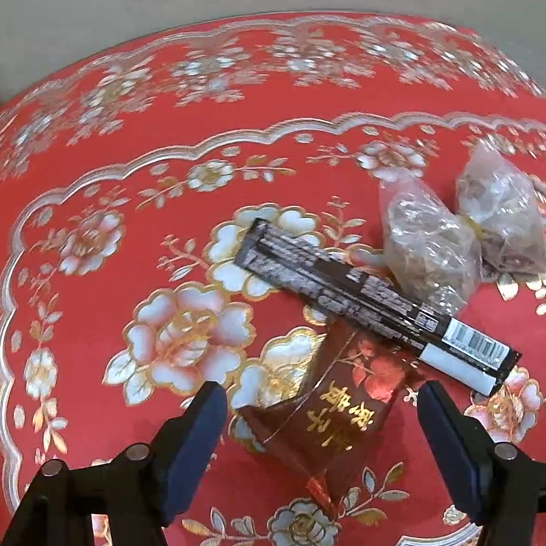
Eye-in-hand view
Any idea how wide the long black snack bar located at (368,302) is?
roughly 2.3 centimetres
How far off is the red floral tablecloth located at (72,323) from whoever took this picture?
roughly 13.8 centimetres
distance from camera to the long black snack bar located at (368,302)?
roughly 14.2 centimetres
